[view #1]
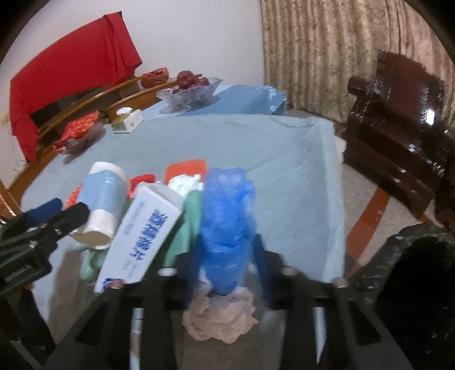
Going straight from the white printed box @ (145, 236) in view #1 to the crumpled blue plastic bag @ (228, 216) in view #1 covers 6.0cm.
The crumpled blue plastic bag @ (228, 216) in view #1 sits 11.0cm from the camera.
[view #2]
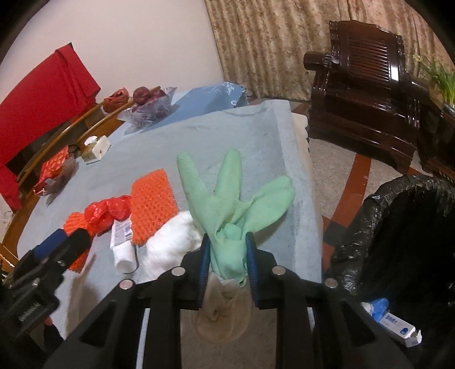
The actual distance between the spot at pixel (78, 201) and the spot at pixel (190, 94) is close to 73.0cm.
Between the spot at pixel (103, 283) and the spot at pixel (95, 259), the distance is 5.3cm.
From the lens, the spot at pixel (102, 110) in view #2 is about 121.7cm away.
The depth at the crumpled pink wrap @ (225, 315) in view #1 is 10.4cm.
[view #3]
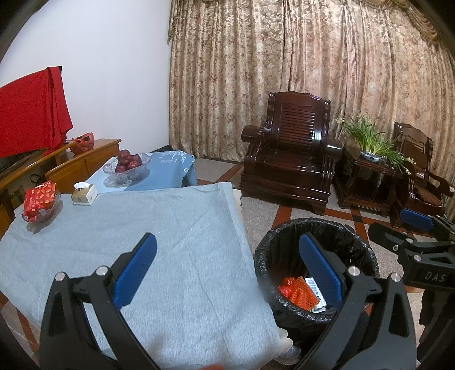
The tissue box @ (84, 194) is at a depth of 56.2cm.
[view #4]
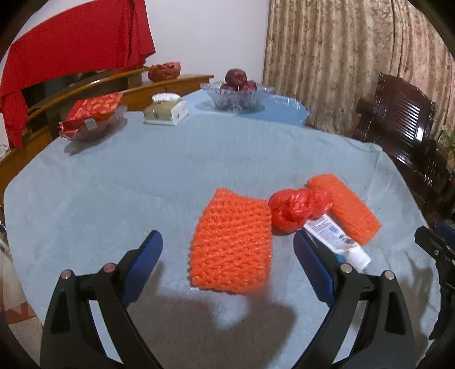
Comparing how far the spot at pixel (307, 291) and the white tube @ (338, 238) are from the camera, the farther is the white tube @ (338, 238).
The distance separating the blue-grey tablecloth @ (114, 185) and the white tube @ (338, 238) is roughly 35.5cm.
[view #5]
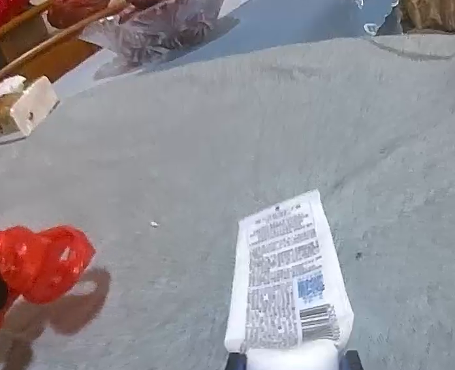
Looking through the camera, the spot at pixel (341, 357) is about 11.2cm away.
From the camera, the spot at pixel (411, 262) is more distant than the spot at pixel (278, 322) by 2.4cm.
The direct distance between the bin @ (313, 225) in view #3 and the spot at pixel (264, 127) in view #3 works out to 156.1cm.
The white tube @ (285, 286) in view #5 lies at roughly 15.1cm from the camera.
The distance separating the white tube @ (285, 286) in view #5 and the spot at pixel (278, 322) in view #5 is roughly 1.9cm.
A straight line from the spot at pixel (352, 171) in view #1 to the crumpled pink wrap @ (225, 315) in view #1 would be 126.2cm long.
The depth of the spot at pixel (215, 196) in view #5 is 24.7cm.
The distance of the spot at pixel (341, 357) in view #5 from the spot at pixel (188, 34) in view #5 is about 56.2cm.
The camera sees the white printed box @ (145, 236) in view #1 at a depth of 11.0cm.
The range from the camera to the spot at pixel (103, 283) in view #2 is 16.9cm.
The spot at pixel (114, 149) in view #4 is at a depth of 36.3cm.
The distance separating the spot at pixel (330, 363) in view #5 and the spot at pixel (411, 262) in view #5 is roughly 7.4cm.
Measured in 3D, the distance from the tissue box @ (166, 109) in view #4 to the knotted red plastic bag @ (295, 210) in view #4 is 43.5cm.
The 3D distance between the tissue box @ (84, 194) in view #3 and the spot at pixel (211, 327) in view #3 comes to 70.4cm.
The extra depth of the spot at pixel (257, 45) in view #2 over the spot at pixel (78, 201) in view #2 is 116.4cm.
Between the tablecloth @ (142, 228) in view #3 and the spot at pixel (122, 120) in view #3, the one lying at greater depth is the spot at pixel (122, 120) in view #3.
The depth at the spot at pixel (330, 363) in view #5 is 10.8cm.
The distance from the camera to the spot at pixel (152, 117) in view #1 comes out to 60.4cm.
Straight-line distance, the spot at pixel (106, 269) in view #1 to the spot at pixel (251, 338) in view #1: 12.8cm.
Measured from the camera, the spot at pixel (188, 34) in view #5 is 58.6cm away.
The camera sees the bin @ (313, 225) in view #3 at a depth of 49.2cm.
